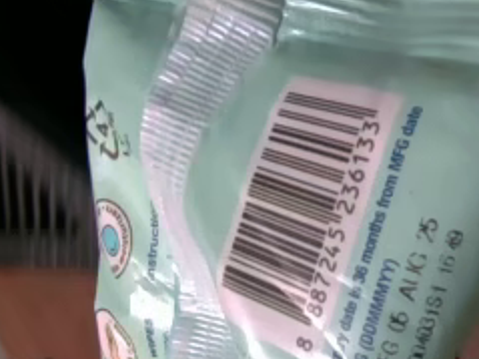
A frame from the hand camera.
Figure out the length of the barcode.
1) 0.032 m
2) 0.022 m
1)
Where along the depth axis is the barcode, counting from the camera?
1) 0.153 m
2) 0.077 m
2)
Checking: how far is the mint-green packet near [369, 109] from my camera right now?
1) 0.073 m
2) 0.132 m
1)
